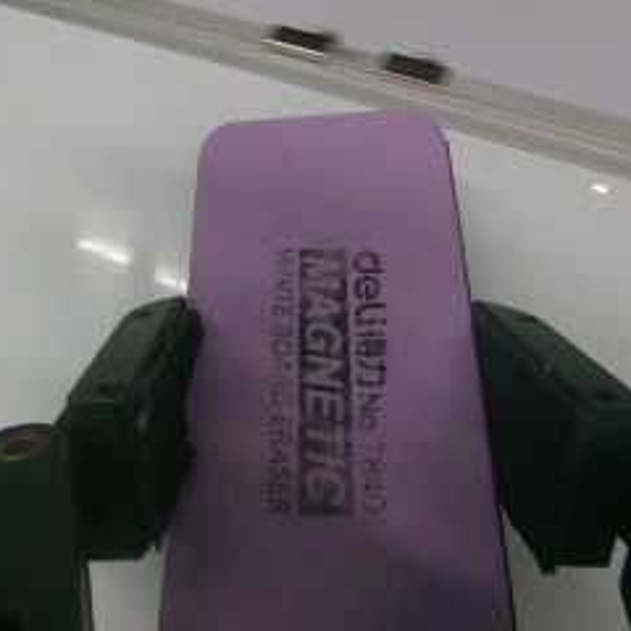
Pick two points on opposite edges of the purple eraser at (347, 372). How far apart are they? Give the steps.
Physical size ≈ 4.1 cm
Edges: (195, 372), (477, 372)
Size in pixels = 477 - 195 = 282 px
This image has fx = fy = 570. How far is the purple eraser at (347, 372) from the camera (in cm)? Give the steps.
Distance = focal length * physical size / size in pixels = 570 * 4.1 / 282 = 8.3 cm
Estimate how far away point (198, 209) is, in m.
0.098
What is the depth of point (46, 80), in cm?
16.7
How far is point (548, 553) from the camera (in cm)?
7.2
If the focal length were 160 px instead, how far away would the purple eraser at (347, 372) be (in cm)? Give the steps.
Distance = focal length * physical size / size in pixels = 160 * 4.1 / 282 = 2.3 cm
